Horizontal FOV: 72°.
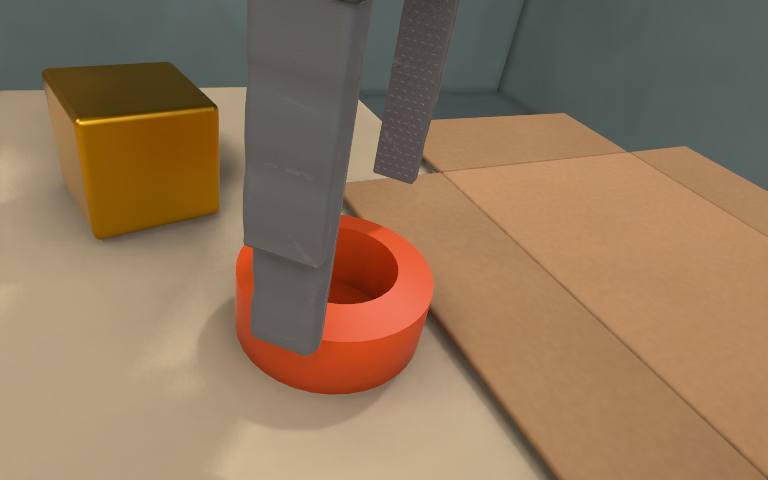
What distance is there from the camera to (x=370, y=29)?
2395mm

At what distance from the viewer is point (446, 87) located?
278.8 centimetres

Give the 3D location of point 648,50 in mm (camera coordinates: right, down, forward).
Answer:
(1080, -773, 2158)

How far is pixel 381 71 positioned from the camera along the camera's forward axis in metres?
2.550

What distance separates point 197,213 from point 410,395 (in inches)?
6.68

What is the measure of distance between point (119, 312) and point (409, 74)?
18.2 centimetres

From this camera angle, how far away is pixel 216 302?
0.881 feet

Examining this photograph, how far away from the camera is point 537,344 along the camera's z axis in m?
0.272

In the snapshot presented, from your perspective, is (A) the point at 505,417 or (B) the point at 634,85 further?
(B) the point at 634,85

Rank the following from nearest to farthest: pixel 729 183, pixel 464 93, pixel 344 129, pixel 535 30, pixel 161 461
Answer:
pixel 344 129 < pixel 161 461 < pixel 729 183 < pixel 535 30 < pixel 464 93

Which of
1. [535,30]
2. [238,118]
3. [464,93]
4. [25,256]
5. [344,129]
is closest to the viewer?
[344,129]

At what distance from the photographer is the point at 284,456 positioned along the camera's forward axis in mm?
208

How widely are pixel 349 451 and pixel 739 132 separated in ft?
7.151

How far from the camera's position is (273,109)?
130 millimetres

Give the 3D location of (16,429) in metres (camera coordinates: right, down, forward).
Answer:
(-0.138, 0.071, 0.198)

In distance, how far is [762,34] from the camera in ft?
5.889

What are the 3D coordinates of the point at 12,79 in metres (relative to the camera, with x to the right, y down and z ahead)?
(-1.319, -0.570, 1.878)

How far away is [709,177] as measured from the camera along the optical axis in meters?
0.493

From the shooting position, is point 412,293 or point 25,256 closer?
point 412,293

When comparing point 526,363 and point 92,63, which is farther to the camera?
point 92,63

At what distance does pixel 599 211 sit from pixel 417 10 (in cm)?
23.0

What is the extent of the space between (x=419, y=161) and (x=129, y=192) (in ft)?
0.516
